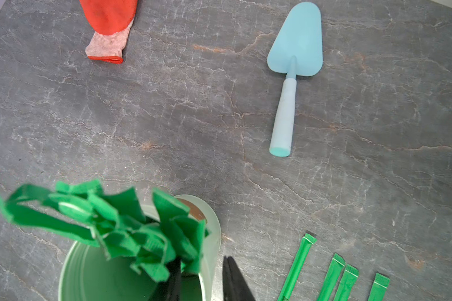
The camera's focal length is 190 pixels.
1. How much does the wrist need to advance for the fingertips to be even with the light blue trowel?
24.1 centimetres
2. In the wrist view, how should the gripper be shifted to sit in line with the light blue trowel?
Right 13.4 centimetres / up 9.8 centimetres
